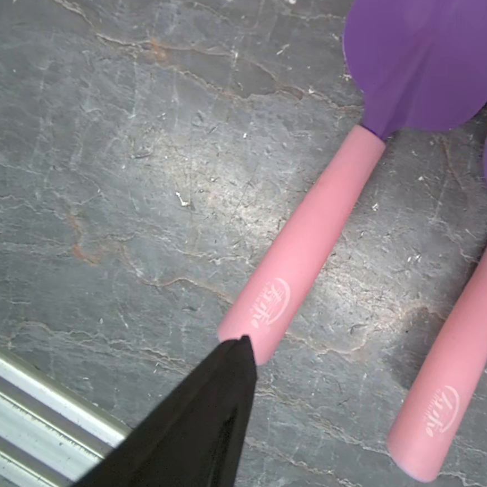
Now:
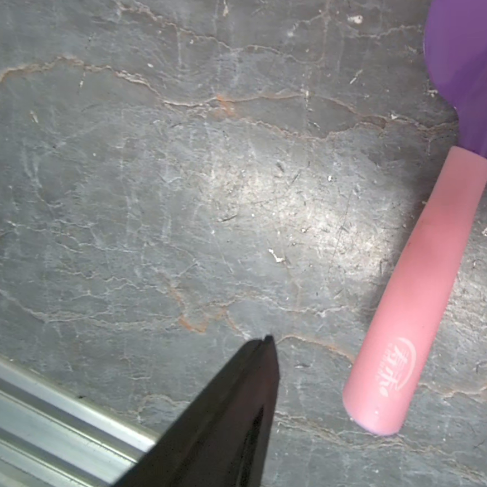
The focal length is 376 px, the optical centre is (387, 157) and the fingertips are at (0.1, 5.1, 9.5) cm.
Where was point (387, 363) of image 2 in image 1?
[262, 299]
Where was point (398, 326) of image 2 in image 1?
[279, 269]
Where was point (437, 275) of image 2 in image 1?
[322, 230]
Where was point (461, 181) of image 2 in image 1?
[357, 156]
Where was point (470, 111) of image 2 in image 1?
[375, 99]
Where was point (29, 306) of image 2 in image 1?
out of view
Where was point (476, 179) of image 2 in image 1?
[371, 156]
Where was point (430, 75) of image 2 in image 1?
[347, 61]
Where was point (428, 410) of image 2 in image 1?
[302, 364]
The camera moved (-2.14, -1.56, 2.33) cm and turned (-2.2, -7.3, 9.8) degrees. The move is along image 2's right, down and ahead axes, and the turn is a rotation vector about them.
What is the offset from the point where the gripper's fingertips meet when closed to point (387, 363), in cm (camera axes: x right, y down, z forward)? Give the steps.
In image 1: (262, 299)
Lens distortion: small
With the camera's turn undone = (262, 299) rotated by (2.2, 7.3, -9.8) degrees = (338, 293)
Shift in y = 293 − 363 = -70 px
Pixels from centre = 293 − 157 = 136 px
Depth = (focal length × move down − pixels from centre × move ahead) ÷ shift = (376 × (-1.56) − 136 × 2.33) ÷ (-70) = (-586.56 − 316.88) ÷ (-70) = -903.44 ÷ (-70) = 12.9 cm
Right of the camera ≈ 0.0 cm
Down from the camera ≈ 6.6 cm
From the fingertips = (right, down, depth) − fingertips = (0.0, 6.6, 12.9) − (0.1, 5.1, 9.5) = (-0.1, 1.5, 3.4) cm
Between the fingers? no
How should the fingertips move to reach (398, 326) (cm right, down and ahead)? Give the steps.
In image 1: (279, 269)
Lens distortion: small
With the camera's turn undone = (279, 269) rotated by (2.2, 7.3, -9.8) degrees = (348, 263)
Shift in y = 263 − 326 = -63 px
Pixels from centre = 263 − 157 = 106 px
Depth = (focal length × move down − pixels from centre × move ahead) ÷ shift = (376 × (-1.56) − 106 × 2.33) ÷ (-63) = (-586.56 − 246.98) ÷ (-63) = -833.54 ÷ (-63) = 13.2 cm
Right of the camera ≈ 0.4 cm
Down from the camera ≈ 5.5 cm
From the fingertips = (right, down, depth) − fingertips = (0.4, 5.5, 13.2) − (0.1, 5.1, 9.5) = (0.3, 0.4, 3.7) cm
Between the fingers? no
